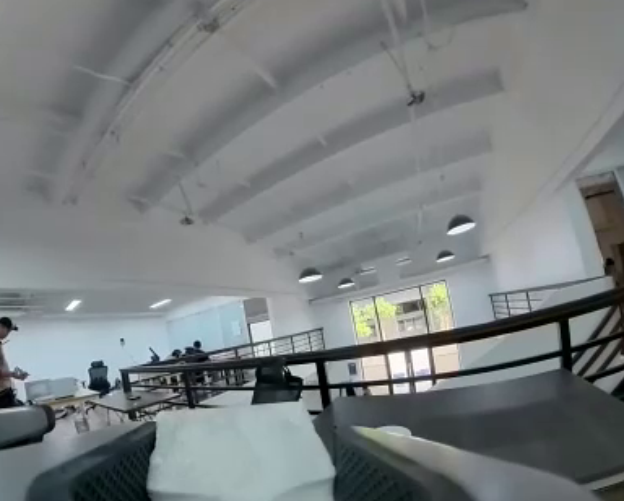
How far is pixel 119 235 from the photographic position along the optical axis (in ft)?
10.754

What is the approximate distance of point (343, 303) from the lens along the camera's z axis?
7.687 metres

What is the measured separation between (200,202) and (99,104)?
2.895 m

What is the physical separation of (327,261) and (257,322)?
3192 millimetres

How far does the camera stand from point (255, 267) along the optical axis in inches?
243.31

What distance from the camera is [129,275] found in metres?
3.216

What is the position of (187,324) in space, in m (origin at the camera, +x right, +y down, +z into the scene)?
(-3.377, 1.954, 5.924)

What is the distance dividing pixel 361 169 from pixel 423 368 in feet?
23.871

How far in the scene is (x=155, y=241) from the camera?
387.0 centimetres

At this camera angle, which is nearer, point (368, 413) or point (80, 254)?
point (368, 413)

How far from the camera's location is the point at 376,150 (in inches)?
172.88

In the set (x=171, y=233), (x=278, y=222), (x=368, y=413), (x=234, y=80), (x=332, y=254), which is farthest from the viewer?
(x=332, y=254)

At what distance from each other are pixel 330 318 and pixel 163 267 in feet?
17.548

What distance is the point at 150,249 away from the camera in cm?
372.7

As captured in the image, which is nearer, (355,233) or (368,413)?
(368,413)

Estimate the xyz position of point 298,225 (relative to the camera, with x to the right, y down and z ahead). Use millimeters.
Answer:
(-336, -636, 6329)

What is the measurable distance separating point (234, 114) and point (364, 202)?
146.61 inches

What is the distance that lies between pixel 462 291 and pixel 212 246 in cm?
704.2

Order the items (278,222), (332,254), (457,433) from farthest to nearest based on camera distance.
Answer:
1. (332,254)
2. (278,222)
3. (457,433)

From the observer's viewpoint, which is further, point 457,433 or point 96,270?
point 96,270

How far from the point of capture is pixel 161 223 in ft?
13.498

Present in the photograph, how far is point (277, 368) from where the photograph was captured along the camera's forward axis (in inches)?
53.91

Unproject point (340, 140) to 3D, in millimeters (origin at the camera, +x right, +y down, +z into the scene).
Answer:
(481, -1730, 3979)
